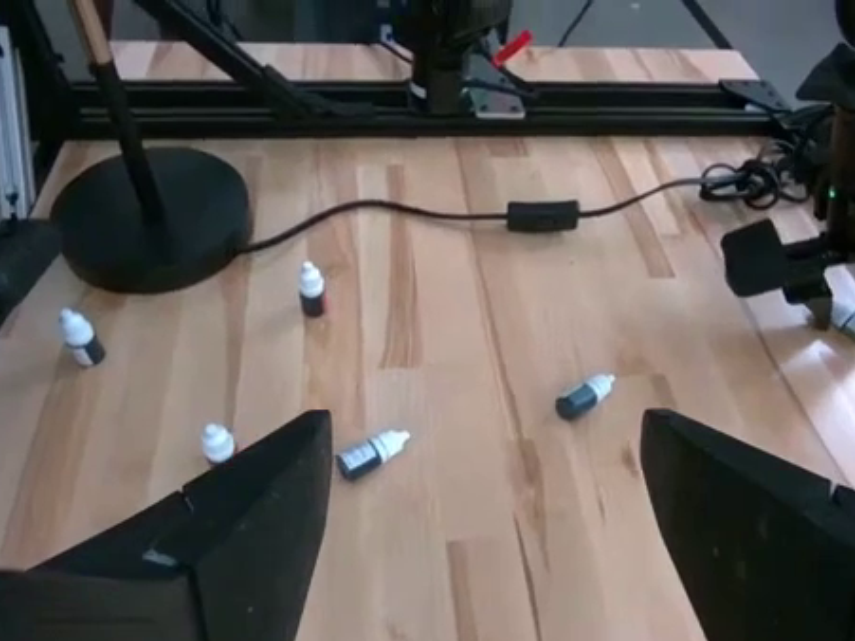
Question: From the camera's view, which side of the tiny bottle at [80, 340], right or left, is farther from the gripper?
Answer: left

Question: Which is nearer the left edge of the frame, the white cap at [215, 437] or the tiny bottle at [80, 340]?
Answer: the tiny bottle

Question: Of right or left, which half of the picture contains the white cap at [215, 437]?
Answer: left

